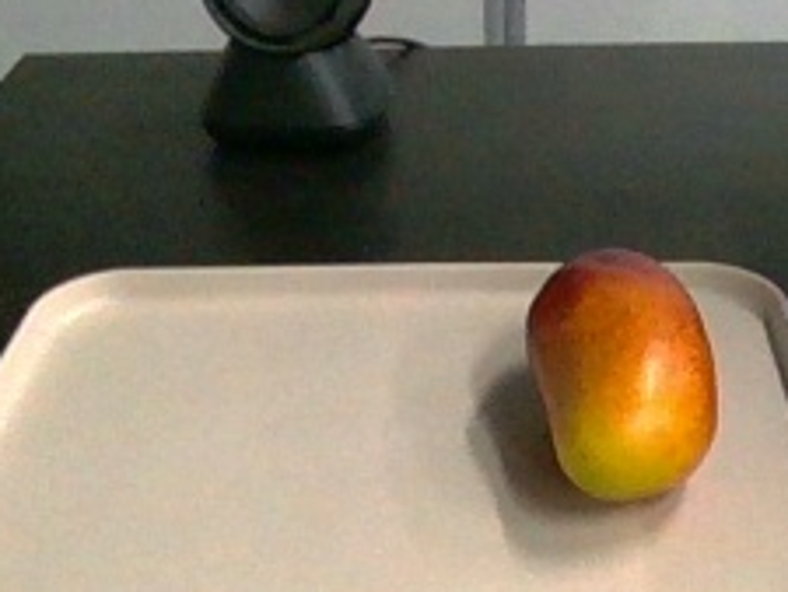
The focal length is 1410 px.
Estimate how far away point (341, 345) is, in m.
0.56
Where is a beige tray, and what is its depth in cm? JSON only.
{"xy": [264, 488], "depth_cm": 47.8}
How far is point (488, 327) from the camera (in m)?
0.57
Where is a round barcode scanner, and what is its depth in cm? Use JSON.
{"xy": [292, 8], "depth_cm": 71.7}
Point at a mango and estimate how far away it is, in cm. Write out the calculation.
Pixel: (625, 376)
Opposite edges: (541, 397), (714, 352)
Span in the image = √((714 - 541)² + (397 - 352)²) = 179 px
Real span ≈ 5.8 cm
Distance = focal length × real span / span in the image = 1410 × 5.8 / 179 = 45.7 cm
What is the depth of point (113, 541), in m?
0.46
